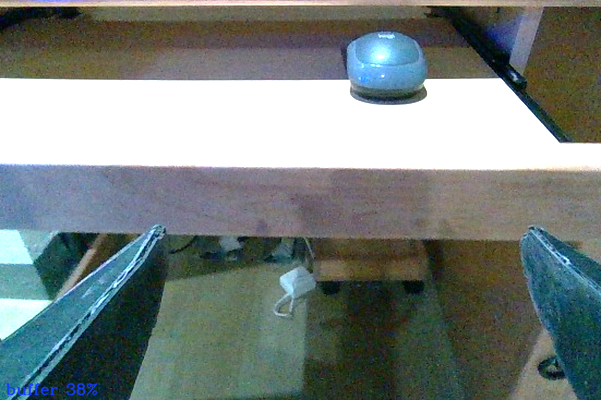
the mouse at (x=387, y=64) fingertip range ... 0.21 m
